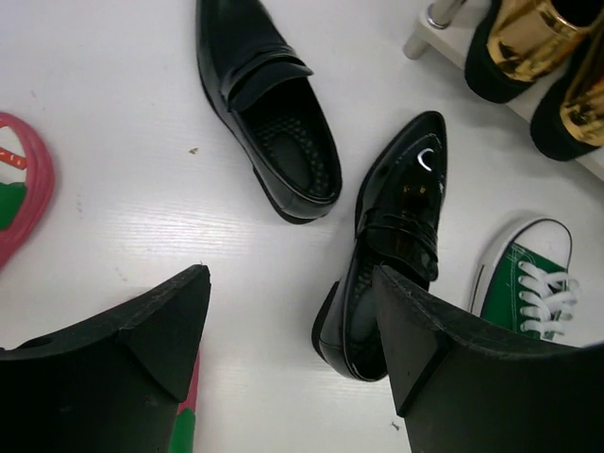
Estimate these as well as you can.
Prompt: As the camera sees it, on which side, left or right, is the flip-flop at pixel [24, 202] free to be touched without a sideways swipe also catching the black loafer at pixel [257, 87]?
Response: left

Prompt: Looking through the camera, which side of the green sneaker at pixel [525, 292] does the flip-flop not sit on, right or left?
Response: right

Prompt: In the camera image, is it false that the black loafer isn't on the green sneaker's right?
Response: no

